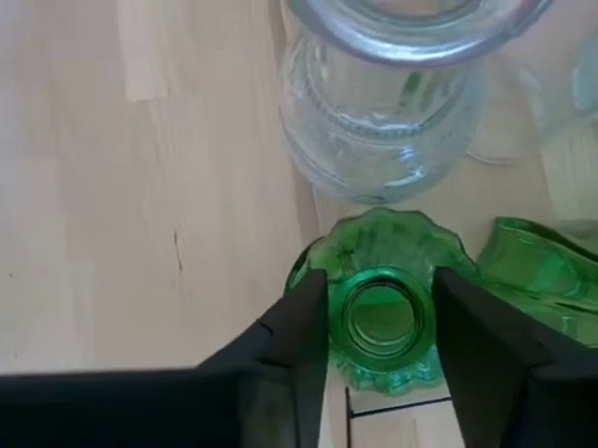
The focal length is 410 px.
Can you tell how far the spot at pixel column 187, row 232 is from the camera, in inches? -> 9.7
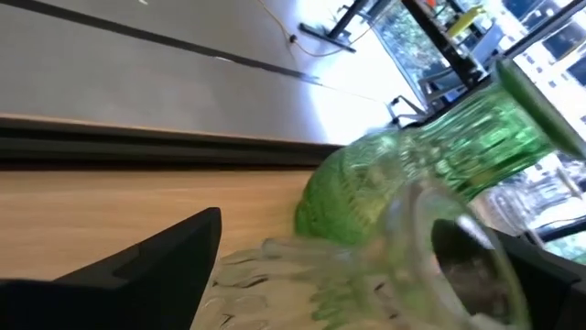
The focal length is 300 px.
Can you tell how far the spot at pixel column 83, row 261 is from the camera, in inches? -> 4.7
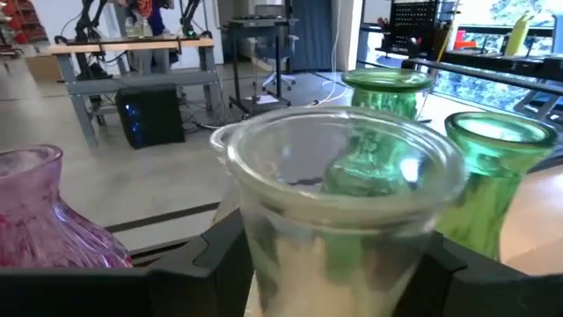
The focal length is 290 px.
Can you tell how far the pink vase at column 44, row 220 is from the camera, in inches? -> 5.1
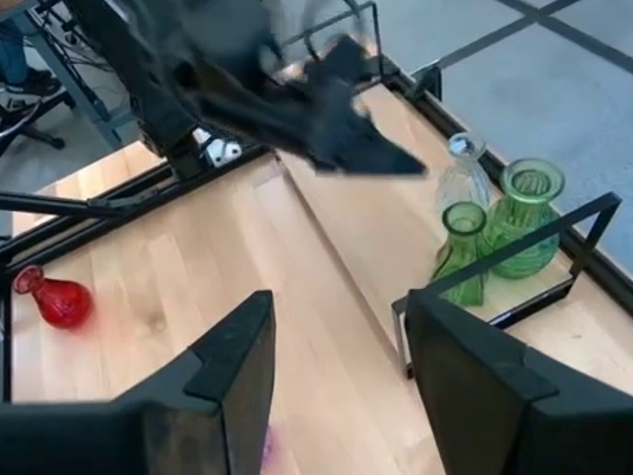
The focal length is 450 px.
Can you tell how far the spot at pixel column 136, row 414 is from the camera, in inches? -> 1.4
